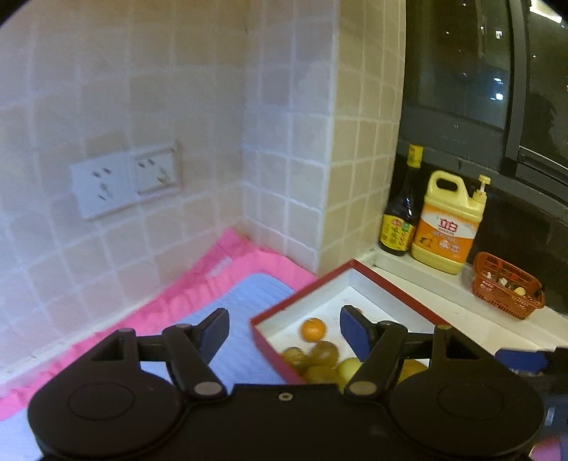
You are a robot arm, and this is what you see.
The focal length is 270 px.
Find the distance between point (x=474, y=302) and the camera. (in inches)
19.2 inches
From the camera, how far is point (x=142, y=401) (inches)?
1.9 inches
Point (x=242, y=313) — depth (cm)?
45.5 centimetres
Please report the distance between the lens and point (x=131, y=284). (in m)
0.406 metres
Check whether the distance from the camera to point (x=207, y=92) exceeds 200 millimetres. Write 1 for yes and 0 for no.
1
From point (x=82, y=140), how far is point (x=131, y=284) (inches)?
10.1 inches
